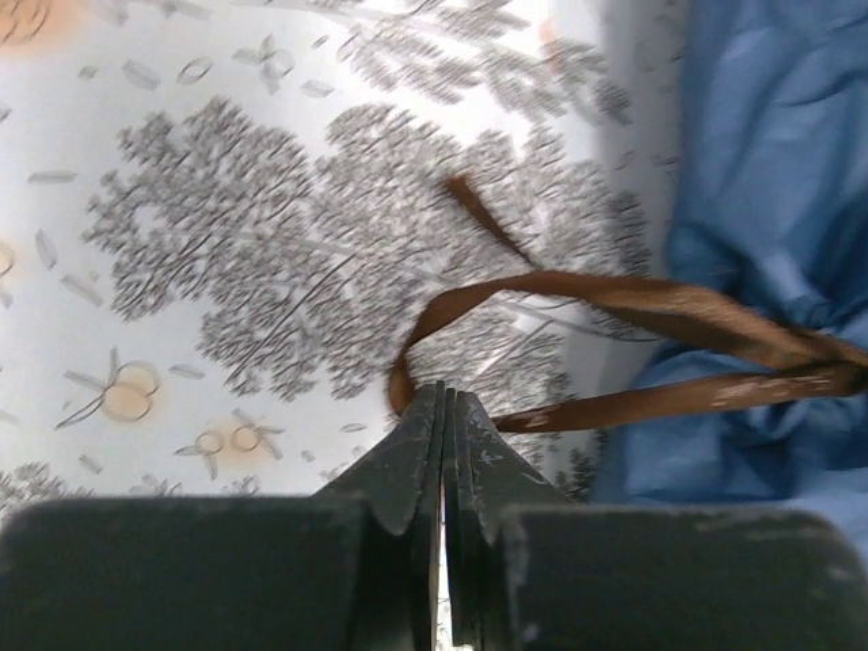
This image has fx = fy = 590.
> For a grab at the centre of this view, which way would the grab be too far relative to the blue paper at pixel (853,216), left or right?
[a] left
[b] right
a
> If the next step is grabbing the brown ribbon at pixel (822,366), which way, right or left in the camera image, should the gripper head?
[a] right
[b] left
a
